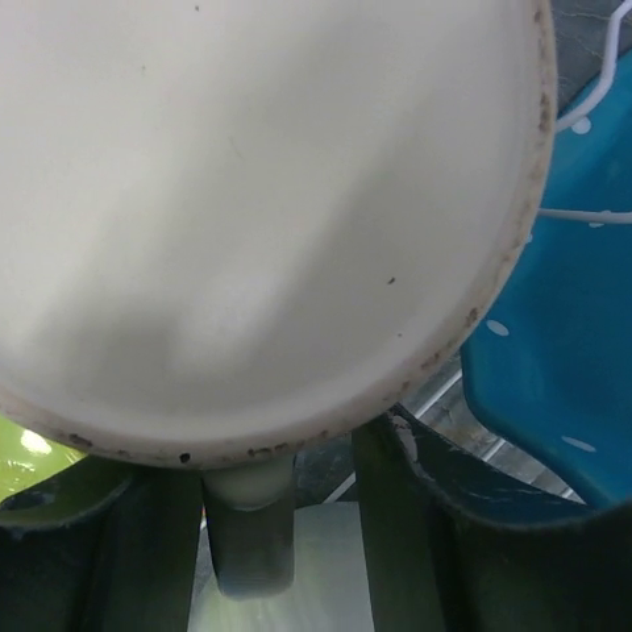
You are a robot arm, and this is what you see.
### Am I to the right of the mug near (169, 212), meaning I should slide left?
Yep.

